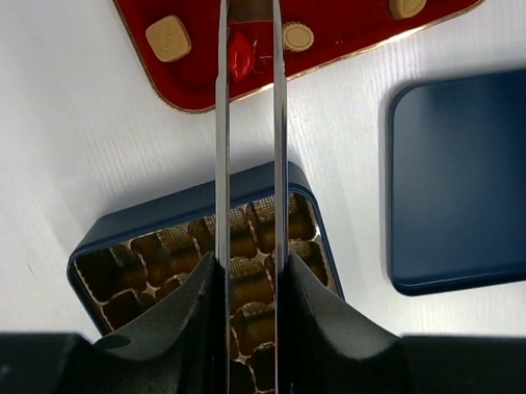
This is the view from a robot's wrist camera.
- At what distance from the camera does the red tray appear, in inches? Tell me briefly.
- Along the camera's viewing axis, the red tray is 10.7 inches out.
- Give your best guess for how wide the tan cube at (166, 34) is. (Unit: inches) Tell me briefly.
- In reality, the tan cube at (166, 34) is 1.0 inches wide.
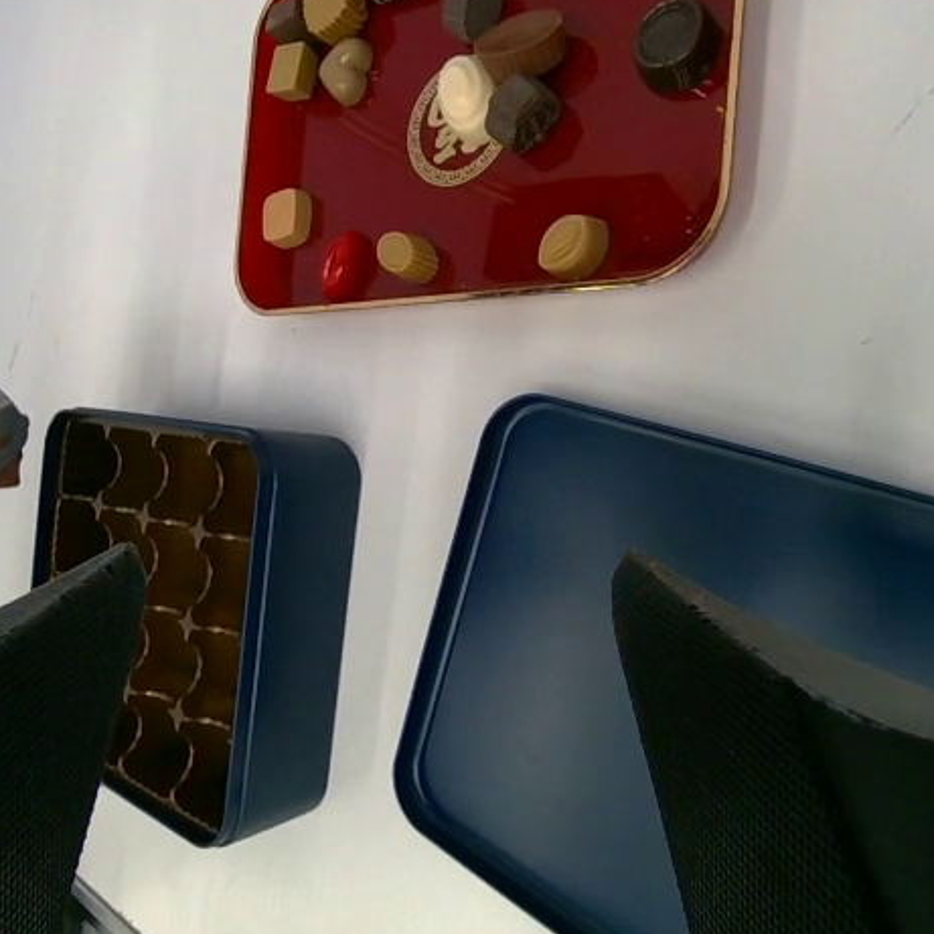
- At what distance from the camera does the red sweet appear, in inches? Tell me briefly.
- Along the camera's viewing axis, the red sweet is 14.2 inches out.
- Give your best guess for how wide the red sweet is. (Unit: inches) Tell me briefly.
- In reality, the red sweet is 0.9 inches wide.
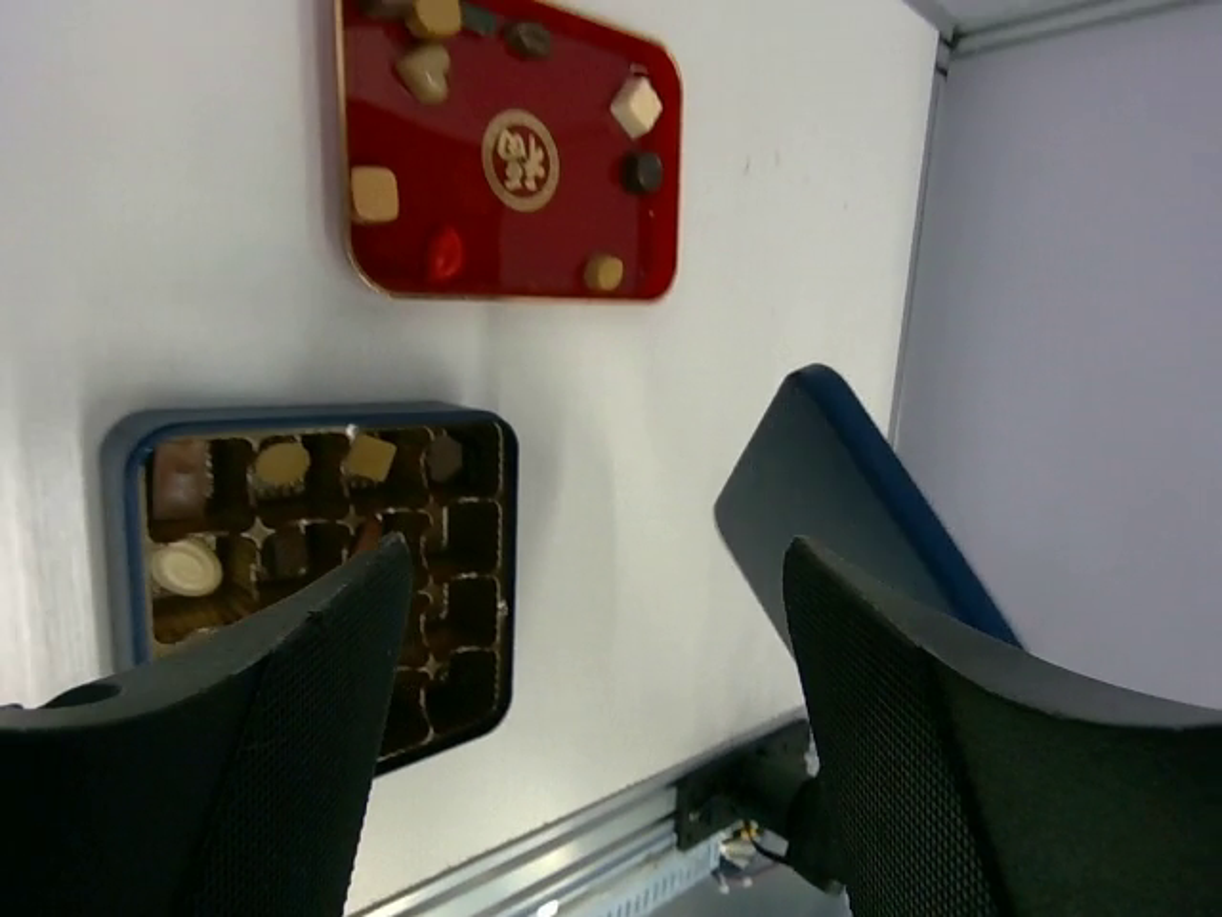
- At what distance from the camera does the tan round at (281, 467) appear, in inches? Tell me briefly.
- Along the camera's viewing axis, the tan round at (281, 467) is 14.0 inches out.
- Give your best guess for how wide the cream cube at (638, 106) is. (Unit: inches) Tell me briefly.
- In reality, the cream cube at (638, 106) is 1.2 inches wide.
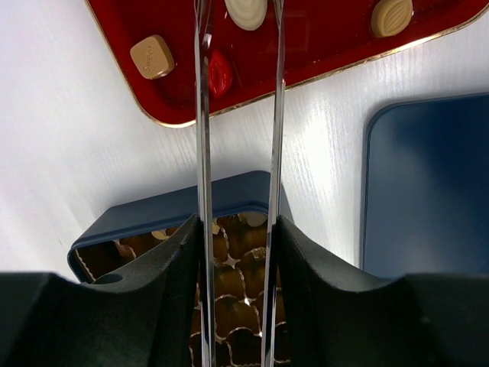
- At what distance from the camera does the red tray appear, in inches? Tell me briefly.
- Along the camera's viewing axis, the red tray is 7.9 inches out.
